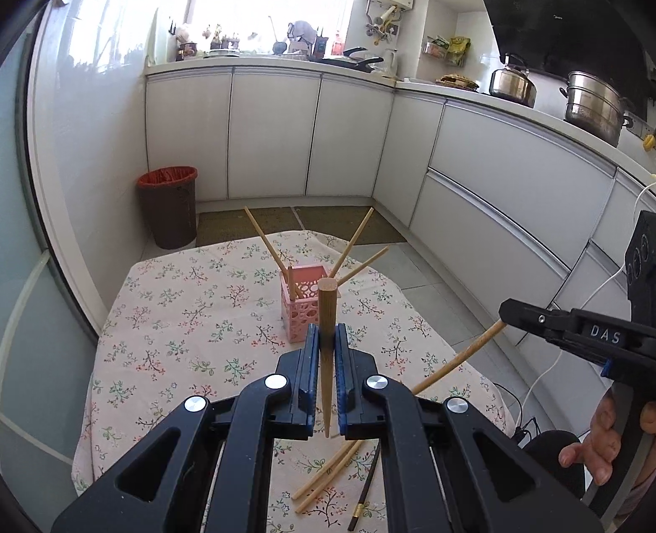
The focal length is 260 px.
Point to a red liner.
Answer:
(168,177)

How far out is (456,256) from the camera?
0.929 meters

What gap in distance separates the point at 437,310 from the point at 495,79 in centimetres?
104.2

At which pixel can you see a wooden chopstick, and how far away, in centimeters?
[327, 326], 10.6 centimeters

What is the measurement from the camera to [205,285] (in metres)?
0.472

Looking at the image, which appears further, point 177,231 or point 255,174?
point 255,174

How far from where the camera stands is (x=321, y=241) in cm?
68.4

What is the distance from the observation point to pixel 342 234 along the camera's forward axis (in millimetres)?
1227

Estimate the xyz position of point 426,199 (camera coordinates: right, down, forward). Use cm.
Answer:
(42.9, -29.5, 105.1)

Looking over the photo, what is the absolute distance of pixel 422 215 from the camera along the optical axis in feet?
3.580

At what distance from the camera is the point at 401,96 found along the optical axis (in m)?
1.060

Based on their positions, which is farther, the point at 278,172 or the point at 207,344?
the point at 278,172

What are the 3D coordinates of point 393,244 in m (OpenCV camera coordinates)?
(0.321, -0.106, 1.236)

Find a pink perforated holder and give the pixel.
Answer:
(302, 303)

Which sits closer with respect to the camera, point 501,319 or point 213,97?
point 501,319

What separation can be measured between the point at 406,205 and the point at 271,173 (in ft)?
2.219

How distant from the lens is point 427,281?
1038mm

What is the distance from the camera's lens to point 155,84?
70.6cm

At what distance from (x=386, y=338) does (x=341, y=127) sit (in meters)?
1.083

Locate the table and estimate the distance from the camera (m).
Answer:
(181, 313), 0.409 m

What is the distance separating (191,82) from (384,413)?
4.065ft
